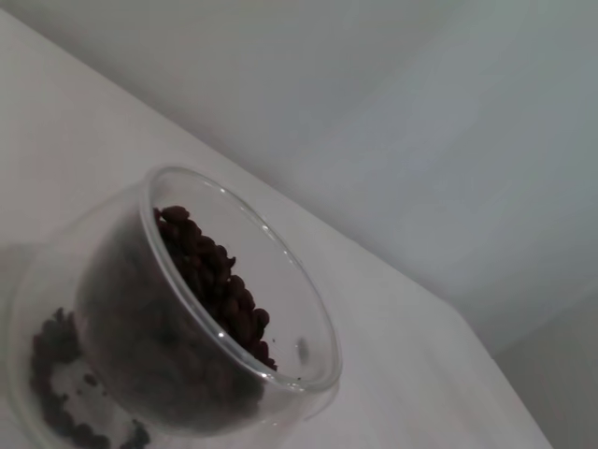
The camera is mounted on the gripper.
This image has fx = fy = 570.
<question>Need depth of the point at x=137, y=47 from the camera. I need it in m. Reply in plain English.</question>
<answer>The point at x=137, y=47 lies at roughly 0.41 metres from the camera.</answer>
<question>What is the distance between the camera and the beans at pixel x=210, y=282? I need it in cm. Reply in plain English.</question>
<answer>Looking through the camera, the beans at pixel x=210, y=282 is about 20 centimetres away.</answer>
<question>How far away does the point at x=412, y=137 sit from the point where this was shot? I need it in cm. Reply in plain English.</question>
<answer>The range from the camera to the point at x=412, y=137 is 59 centimetres.</answer>
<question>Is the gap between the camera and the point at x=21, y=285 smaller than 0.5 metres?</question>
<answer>Yes.</answer>
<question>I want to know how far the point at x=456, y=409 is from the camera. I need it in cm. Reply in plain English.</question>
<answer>Seen from the camera, the point at x=456, y=409 lies at a depth of 55 centimetres.</answer>
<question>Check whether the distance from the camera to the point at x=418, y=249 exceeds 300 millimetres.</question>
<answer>Yes.</answer>
